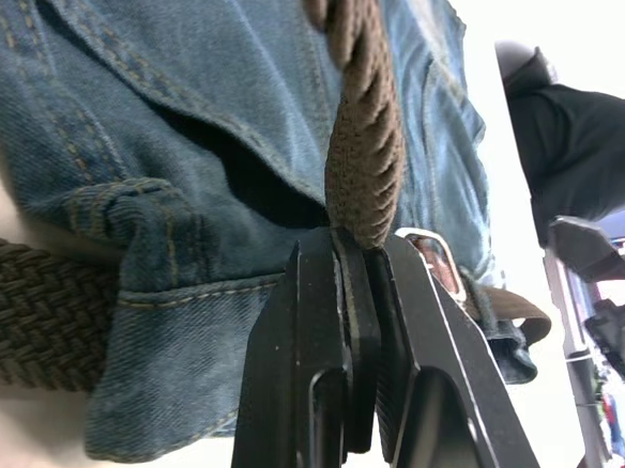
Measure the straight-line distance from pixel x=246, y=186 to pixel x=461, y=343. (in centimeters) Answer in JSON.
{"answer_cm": 9.4}
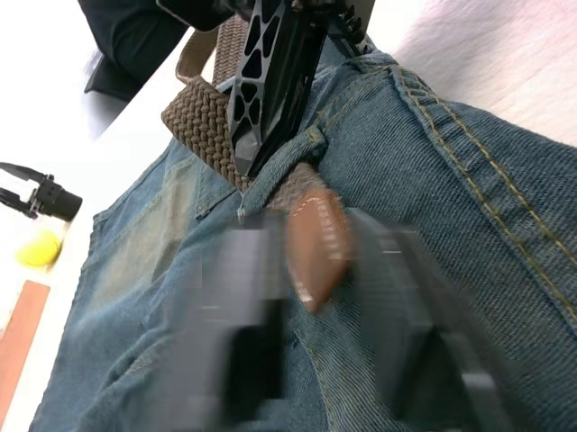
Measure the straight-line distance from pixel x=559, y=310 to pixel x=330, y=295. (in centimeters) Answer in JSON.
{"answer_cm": 5.7}
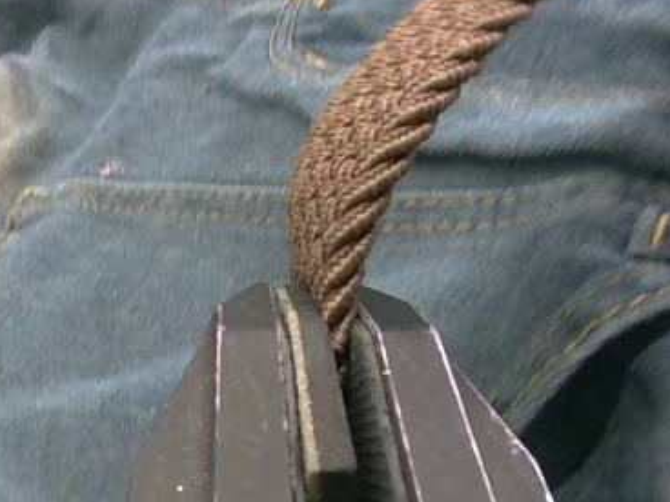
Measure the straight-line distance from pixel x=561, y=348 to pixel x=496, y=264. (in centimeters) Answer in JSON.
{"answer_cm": 2.4}
